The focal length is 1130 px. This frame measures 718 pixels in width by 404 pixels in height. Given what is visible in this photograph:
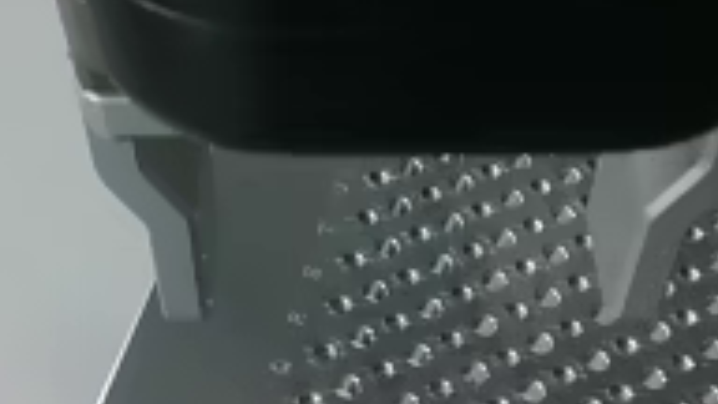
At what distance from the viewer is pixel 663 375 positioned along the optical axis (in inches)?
15.60

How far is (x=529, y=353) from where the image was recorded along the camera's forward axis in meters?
0.389

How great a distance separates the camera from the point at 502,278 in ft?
1.343

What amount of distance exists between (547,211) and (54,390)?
0.634ft

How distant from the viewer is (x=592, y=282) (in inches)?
16.28

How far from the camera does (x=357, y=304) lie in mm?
388

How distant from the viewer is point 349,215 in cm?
41.2

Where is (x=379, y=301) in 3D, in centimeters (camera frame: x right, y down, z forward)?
(0.7, 3.4, 39.0)

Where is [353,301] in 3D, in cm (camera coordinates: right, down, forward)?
(-0.2, 3.4, 38.9)

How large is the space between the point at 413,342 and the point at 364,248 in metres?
0.040

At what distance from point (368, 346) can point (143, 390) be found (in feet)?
0.251

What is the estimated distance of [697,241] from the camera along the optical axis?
0.436 metres

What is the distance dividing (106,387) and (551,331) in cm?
15.4

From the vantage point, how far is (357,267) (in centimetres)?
39.8

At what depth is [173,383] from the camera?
14.06 inches

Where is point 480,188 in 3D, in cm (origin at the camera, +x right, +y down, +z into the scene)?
(4.6, -0.5, 43.2)
